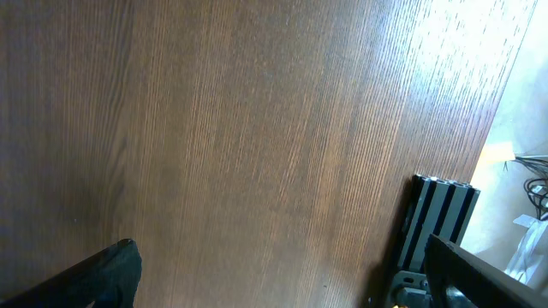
In the real scene, pixel (468, 39) and pixel (83, 57) are separated by thirty-nine centimetres, point to point.
As the crow flies, pixel (204, 258) to pixel (347, 72) is twenty-seven centimetres.
From the viewpoint of this photo, pixel (223, 192) is thirty-two centimetres away.
Of pixel (204, 258) and pixel (468, 39), the more distant from the viewpoint is pixel (204, 258).
As far as I can tell, pixel (347, 72) is twenty-eight centimetres from the camera.
Pixel (223, 192) and pixel (199, 245) are seven centimetres apart.
Seen from the camera, pixel (234, 14) lies at a depth of twenty-eight centimetres.
Pixel (83, 57) lies at roughly twenty-nine centimetres from the camera.
